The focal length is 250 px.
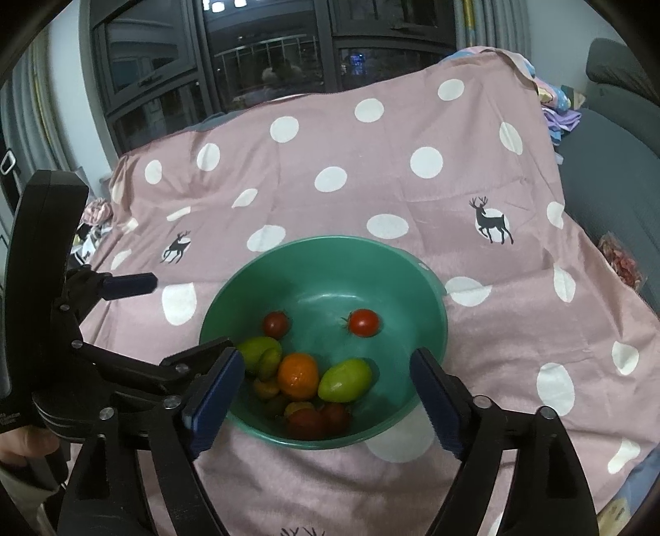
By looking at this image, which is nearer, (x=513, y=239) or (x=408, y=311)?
(x=408, y=311)

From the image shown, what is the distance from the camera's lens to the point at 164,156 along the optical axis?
20.51 inches

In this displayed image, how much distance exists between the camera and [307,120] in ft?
1.649

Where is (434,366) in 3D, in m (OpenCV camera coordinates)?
(0.042, 0.034, 0.092)

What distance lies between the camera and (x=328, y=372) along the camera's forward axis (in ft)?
0.693

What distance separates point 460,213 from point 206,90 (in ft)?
3.864

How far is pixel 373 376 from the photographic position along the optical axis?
23.0cm

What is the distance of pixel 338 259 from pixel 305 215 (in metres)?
0.201

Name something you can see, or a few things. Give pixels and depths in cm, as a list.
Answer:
- yellow-green lemon-shaped fruit (345, 380): 20.1 cm
- darker red tomato (275, 325): 26.7 cm
- orange fruit (298, 375): 20.5 cm
- green bowl (429, 326): 20.1 cm
- cloth (413, 215): 41.4 cm

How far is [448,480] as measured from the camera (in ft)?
0.482

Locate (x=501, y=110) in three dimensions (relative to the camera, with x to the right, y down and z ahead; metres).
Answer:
(0.342, -0.338, 0.328)

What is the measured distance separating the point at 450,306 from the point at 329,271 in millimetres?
148

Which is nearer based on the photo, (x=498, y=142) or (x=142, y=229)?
(x=498, y=142)

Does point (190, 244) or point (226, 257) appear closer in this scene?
point (226, 257)

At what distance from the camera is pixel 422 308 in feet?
0.714

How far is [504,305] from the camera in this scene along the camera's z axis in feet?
0.873

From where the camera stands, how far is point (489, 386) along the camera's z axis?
0.203m

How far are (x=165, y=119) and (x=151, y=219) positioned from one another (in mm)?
856
